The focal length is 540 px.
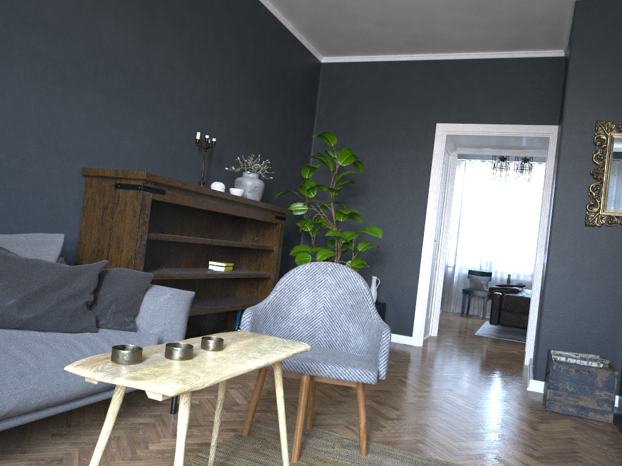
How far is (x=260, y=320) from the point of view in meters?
2.42

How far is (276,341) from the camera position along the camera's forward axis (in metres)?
1.78

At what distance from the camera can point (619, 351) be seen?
12.5ft

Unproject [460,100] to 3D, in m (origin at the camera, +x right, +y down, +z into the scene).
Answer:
(1.51, -1.43, 5.45)

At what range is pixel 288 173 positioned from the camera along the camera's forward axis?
5.56 metres

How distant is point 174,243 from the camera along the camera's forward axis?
383cm

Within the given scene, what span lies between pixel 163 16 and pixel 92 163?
45.4 inches

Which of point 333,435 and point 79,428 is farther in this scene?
point 333,435

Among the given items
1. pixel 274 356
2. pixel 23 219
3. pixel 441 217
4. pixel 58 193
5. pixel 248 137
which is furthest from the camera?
pixel 441 217

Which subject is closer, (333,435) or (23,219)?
(333,435)

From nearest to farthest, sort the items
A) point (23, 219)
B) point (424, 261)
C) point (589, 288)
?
1. point (23, 219)
2. point (589, 288)
3. point (424, 261)

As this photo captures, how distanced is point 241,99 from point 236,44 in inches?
17.1

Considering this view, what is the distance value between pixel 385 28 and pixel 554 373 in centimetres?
340

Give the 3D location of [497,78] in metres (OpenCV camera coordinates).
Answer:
(1.85, -1.61, 5.33)

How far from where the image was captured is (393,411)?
3058 millimetres

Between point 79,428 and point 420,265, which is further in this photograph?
point 420,265

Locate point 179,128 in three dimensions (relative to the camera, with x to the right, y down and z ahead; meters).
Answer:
(-0.93, -0.81, 3.83)

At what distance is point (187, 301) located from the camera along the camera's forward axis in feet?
8.50

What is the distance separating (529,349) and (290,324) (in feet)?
11.0

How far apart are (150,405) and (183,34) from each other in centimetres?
251

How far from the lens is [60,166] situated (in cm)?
291

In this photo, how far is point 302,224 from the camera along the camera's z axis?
4813mm

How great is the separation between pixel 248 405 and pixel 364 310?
89 cm
